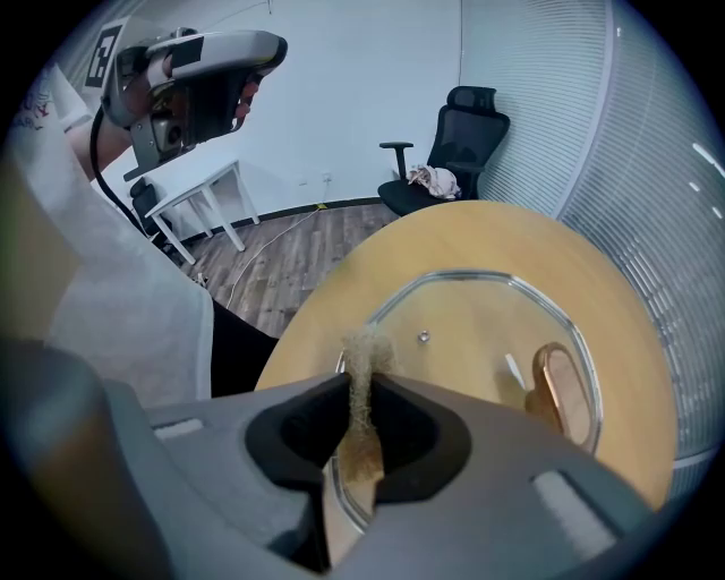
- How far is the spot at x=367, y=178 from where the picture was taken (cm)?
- Roughly 161.9 cm.
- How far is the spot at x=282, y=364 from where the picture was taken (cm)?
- Roughly 14.5 cm.
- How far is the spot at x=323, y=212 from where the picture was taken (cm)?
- Roughly 177.5 cm.
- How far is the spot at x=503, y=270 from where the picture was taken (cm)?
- Roughly 20.6 cm.
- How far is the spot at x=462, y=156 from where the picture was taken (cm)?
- Roughly 84.0 cm.
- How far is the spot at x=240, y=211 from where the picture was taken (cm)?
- Roughly 164.7 cm.
